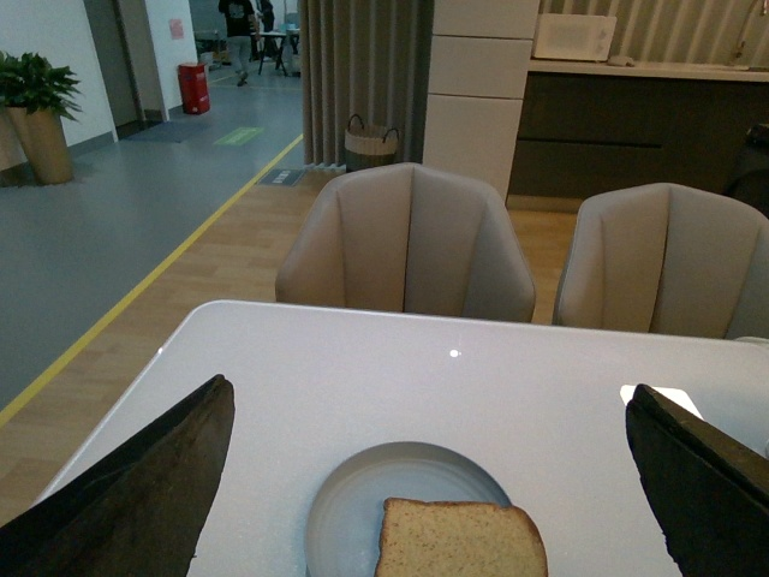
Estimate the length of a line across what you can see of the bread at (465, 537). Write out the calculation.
Physical size: about 13.6 cm
Endpoints: (380, 537), (540, 537)
Apparent size = 540 - 380 = 160 px
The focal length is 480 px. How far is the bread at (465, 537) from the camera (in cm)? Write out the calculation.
Depth = focal length * physical size / apparent size = 480 * 13.6 / 160 = 40.8 cm
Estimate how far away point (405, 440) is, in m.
0.55
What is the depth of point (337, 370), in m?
0.66
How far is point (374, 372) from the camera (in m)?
0.66
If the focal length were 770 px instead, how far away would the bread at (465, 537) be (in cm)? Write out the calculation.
Depth = focal length * physical size / apparent size = 770 * 13.6 / 160 = 65.5 cm
